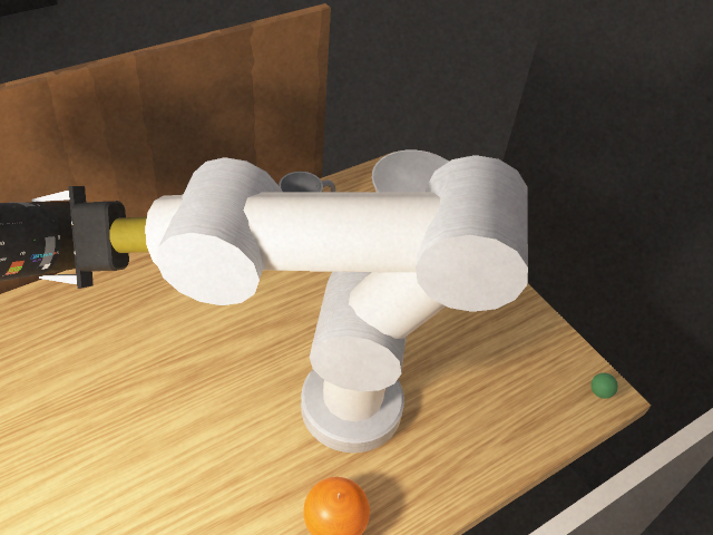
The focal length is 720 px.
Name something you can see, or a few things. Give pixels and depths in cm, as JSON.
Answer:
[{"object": "ball", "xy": [604, 386], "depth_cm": 104.4}]

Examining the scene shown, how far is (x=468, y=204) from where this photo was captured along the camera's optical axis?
0.695 meters

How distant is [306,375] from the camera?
1057mm

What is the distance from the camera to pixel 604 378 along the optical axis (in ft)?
3.441

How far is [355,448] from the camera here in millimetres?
966

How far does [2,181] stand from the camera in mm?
1299

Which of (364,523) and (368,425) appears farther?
(368,425)

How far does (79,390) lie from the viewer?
1011 mm

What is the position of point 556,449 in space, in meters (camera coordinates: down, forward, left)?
(0.253, 1.006, -0.278)

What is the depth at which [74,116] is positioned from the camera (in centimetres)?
129.3

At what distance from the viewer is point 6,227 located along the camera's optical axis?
0.773m

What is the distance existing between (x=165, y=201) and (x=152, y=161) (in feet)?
2.377

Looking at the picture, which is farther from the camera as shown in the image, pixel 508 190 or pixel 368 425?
pixel 368 425

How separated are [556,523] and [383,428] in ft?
0.946

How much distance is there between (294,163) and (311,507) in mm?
992

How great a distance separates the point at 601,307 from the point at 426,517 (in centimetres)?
83.1

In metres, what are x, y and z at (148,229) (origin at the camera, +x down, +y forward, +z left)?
(-0.041, 0.764, 0.220)
